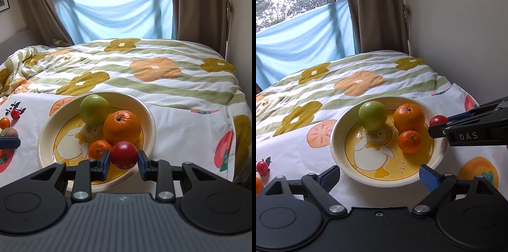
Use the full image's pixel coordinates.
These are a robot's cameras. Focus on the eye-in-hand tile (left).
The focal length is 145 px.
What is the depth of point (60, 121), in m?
0.267
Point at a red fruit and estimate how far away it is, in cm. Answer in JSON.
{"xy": [123, 157], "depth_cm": 13.1}
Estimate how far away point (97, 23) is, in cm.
130.6
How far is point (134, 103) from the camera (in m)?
0.252
